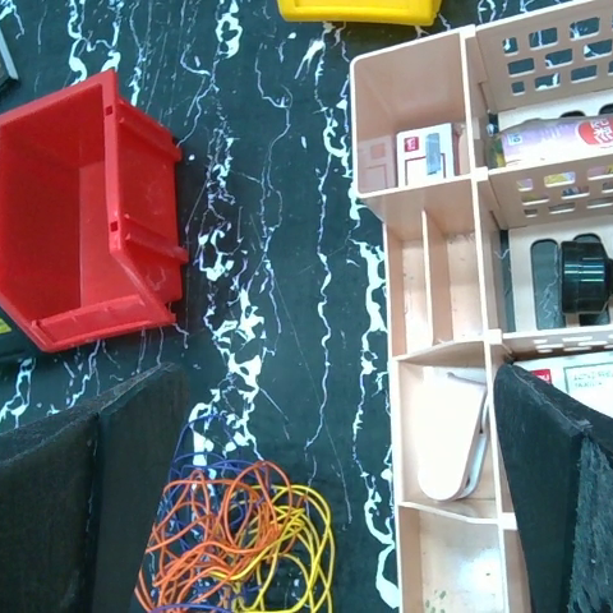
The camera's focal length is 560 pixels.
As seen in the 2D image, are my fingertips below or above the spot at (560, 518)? Above.
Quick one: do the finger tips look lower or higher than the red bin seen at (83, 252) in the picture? Lower.
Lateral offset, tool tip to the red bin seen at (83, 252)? 228 mm to the left.
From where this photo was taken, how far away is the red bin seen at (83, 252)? 469 mm.
